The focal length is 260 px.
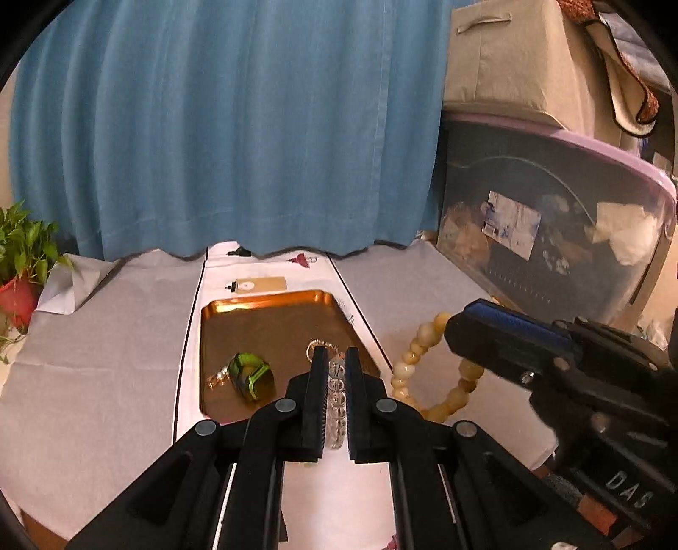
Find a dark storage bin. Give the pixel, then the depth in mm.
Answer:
(542, 220), 399 mm

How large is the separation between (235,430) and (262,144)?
0.544 m

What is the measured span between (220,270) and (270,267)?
12.5 centimetres

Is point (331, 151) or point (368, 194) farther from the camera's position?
point (368, 194)

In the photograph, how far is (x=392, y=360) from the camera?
1.318ft

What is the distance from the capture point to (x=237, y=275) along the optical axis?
573mm

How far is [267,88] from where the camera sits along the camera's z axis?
15.97 inches

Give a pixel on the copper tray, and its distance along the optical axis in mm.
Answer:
(271,301), 497 mm

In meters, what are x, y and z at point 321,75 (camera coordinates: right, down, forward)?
(-0.033, -0.454, 0.422)

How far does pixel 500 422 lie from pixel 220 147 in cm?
77.1

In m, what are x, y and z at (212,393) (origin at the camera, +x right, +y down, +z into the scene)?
(-0.175, 0.148, 0.314)

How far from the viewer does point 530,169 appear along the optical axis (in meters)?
0.391

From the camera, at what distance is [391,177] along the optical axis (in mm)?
622

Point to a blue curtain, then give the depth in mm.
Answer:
(237,126), 474 mm

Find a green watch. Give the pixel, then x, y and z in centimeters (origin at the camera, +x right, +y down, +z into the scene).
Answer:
[250, 374], at (-11.0, 11.1, 30.9)

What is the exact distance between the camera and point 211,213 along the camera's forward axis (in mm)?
590

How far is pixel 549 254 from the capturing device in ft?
1.302

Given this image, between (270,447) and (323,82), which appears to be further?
(323,82)

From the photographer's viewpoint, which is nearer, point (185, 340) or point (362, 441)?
point (362, 441)

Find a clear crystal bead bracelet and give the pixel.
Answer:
(336, 398)

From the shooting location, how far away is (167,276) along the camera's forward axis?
53.6cm

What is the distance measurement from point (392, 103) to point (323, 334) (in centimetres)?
55.9

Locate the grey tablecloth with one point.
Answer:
(106,338)
